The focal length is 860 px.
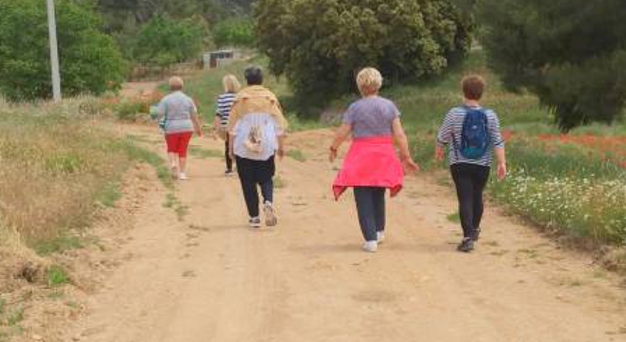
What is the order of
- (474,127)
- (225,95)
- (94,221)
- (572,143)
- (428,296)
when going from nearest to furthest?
(428,296)
(474,127)
(94,221)
(225,95)
(572,143)

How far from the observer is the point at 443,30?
38.9 m

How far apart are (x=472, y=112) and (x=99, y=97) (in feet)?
91.3

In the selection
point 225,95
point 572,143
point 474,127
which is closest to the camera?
point 474,127

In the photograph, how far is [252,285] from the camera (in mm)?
7153

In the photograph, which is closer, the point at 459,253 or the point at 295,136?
the point at 459,253

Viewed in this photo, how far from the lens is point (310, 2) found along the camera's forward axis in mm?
38332

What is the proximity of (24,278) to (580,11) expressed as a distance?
9.75 metres

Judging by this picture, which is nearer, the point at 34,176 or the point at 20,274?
the point at 20,274

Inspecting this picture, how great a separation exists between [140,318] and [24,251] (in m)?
1.63

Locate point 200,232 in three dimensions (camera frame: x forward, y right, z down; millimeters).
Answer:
(9655, -1252, 683)

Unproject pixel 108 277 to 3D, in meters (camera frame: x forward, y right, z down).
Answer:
(7.70, -1.81, 0.94)

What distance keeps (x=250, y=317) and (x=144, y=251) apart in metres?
2.76

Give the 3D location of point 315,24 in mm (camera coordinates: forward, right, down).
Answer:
(38891, 100, -6676)

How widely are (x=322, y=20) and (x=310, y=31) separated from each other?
6.37ft

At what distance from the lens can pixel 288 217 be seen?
1052 centimetres

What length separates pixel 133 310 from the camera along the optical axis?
6.62m

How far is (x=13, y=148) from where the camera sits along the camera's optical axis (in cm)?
1377

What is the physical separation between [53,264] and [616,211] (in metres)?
5.12

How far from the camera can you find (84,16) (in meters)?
33.3

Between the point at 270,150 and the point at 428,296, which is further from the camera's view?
the point at 270,150

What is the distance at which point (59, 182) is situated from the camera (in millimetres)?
11746

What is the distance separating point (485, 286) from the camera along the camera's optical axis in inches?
272
